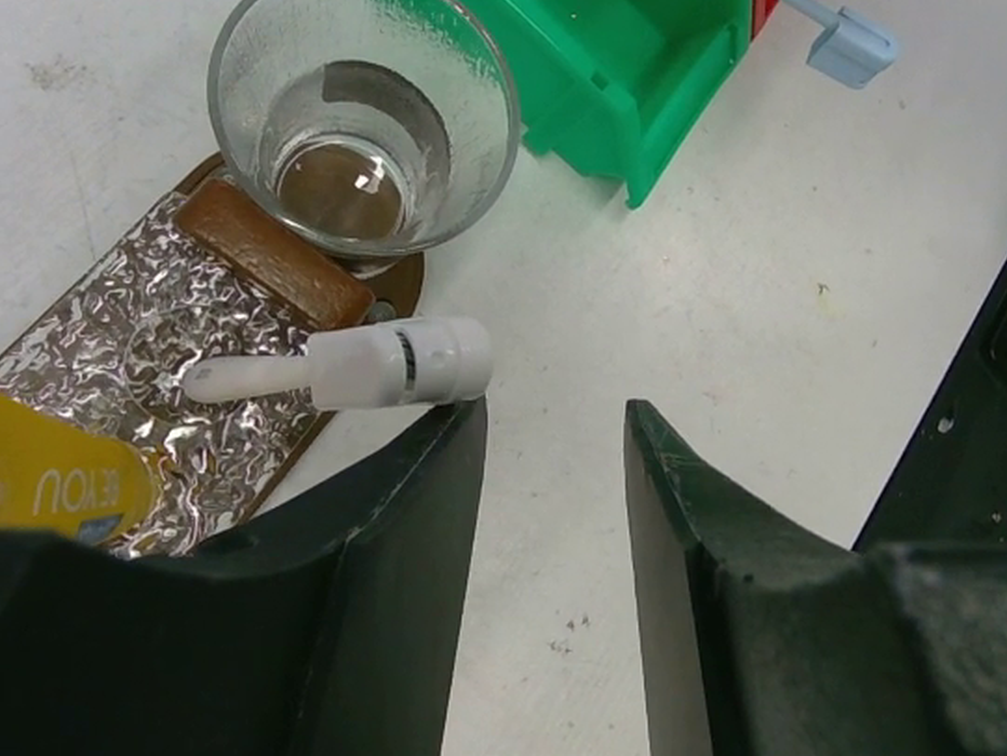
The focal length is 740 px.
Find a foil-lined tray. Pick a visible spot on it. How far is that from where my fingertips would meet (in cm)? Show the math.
Where the fingertips would meet: pixel (552, 411), depth ≈ 14.9 cm
Foil-lined tray: pixel (103, 364), depth ≈ 20.1 cm
Ahead = object depth - fingertip depth = 20.1 - 14.9 = 5.2 cm
Right of the fingertips ≈ -12.6 cm
Down from the fingertips ≈ -0.7 cm
Distance = √(ahead² + right² + down²) = √(5.2² + (-12.6)² + (-0.7)²) = 13.6 cm
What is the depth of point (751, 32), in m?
0.378
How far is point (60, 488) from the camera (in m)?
0.154
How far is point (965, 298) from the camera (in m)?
0.480
